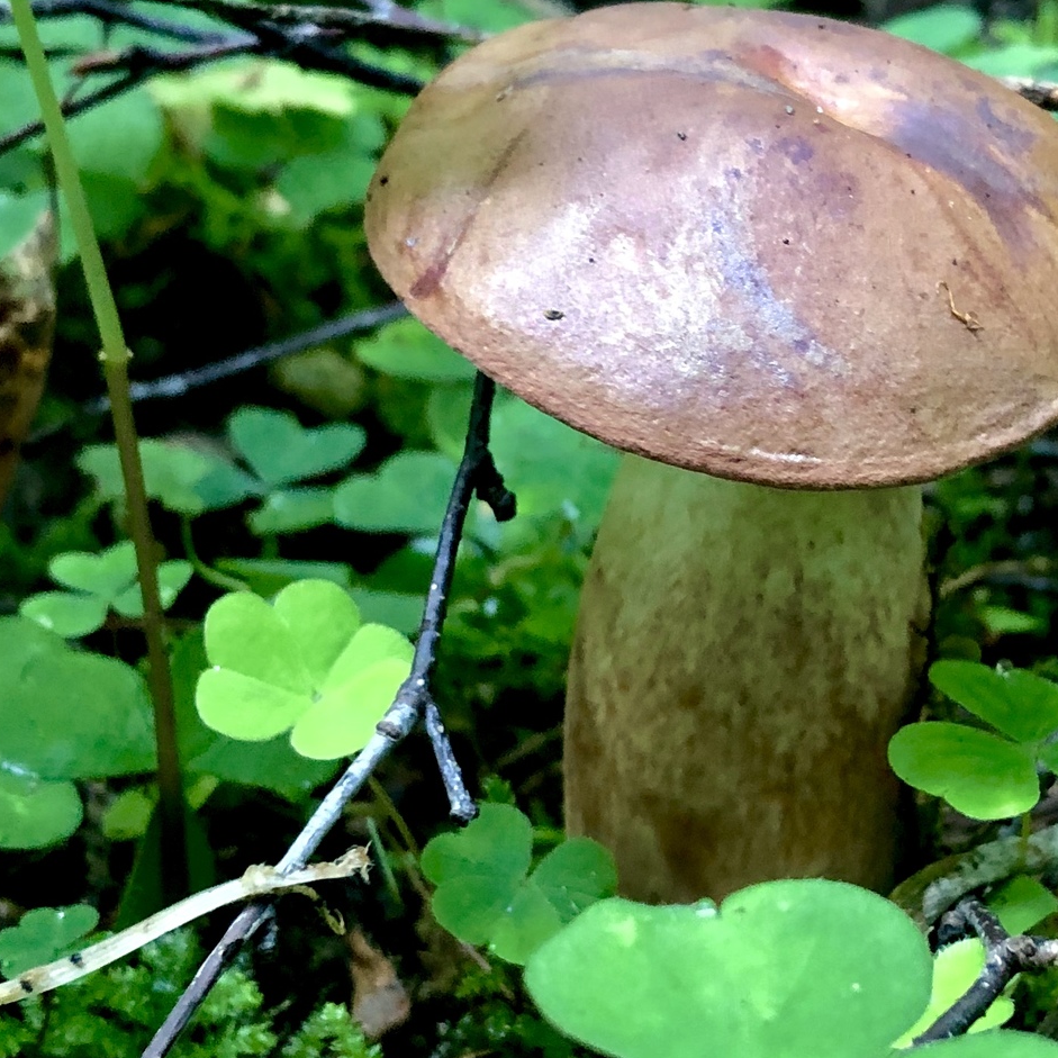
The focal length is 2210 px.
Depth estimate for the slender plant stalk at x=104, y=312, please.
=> 21.1 cm.
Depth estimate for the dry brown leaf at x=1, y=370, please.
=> 29.4 cm.
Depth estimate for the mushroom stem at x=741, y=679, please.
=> 24.7 cm.
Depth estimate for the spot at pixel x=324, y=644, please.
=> 22.8 cm.
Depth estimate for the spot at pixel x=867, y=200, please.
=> 21.2 cm.
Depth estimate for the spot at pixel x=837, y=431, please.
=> 20.0 cm.
